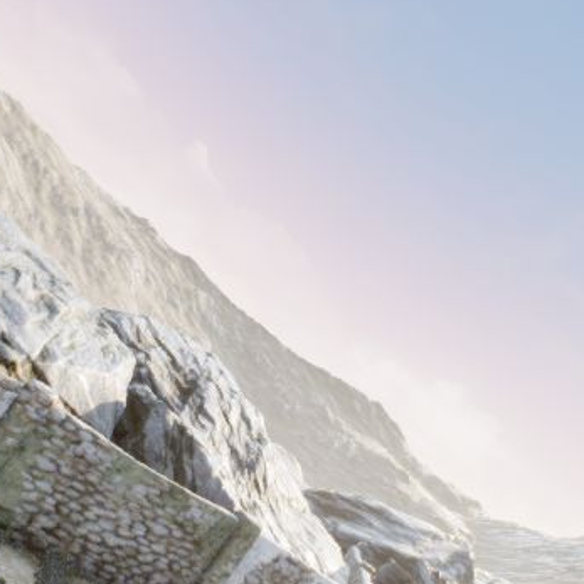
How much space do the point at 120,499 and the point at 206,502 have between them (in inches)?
85.7

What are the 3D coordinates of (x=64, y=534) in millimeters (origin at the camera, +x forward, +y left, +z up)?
(11583, 5290, -5659)

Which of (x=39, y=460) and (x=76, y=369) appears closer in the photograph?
(x=39, y=460)

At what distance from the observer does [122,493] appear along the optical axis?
1211 centimetres

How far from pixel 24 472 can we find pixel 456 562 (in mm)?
28221

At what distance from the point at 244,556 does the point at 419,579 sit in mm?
15118

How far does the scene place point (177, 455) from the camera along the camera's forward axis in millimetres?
15720

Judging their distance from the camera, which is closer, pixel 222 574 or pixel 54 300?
pixel 222 574

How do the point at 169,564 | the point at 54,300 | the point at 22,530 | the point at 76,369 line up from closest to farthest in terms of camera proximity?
the point at 22,530, the point at 169,564, the point at 76,369, the point at 54,300

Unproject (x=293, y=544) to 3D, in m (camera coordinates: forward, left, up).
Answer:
(20.37, -0.06, -10.26)

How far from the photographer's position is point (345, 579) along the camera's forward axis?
2168cm

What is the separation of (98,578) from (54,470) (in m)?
3.00

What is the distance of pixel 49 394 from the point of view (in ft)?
37.3

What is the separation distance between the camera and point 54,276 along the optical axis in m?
17.4

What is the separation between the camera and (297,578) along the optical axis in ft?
46.7

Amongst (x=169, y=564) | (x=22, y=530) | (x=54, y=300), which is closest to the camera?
(x=22, y=530)

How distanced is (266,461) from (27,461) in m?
13.7

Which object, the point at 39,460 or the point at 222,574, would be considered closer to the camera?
the point at 39,460

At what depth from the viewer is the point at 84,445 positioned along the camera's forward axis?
11730 mm

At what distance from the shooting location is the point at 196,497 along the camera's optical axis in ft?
42.4

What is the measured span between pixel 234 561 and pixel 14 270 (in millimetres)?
9955

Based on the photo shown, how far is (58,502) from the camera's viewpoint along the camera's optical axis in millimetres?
11512

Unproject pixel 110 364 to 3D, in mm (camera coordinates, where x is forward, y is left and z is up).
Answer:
(15640, 5405, -2241)
